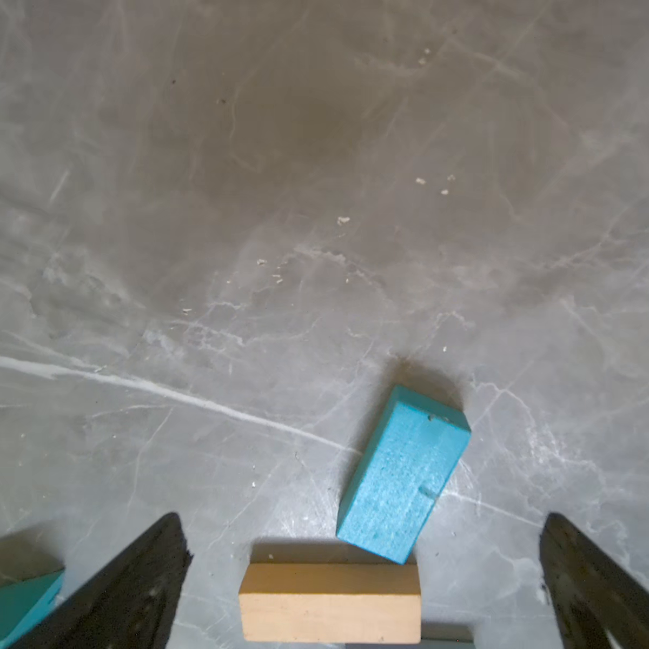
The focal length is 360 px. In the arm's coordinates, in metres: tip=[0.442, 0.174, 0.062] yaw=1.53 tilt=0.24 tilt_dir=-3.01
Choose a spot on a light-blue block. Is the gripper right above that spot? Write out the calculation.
Light-blue block: at (421, 438)
Spot straight below the gripper: (354, 425)
Gap right in the picture ~ 0.025 m
Gap up in the picture ~ 0.004 m
Picture right, in the arm's axes = (cos(yaw), sin(yaw)) = (cos(1.53), sin(1.53)) = (0.041, 0.999)
Picture up, in the arm's axes = (-sin(yaw), cos(yaw)) = (-0.999, 0.041)
Move = gap right * picture right + gap up * picture up = 0.025 * (0.041, 0.999) + 0.004 * (-0.999, 0.041) = (-0.003, 0.025) m
Goal = tip + move = (0.442, 0.174) + (-0.003, 0.025) = (0.439, 0.199) m
Distance to move = sqrt((-0.003)**2 + 0.025**2) = 0.025 m
Lined up (within 0.02 m)? 0.025 >= 0.02, so no
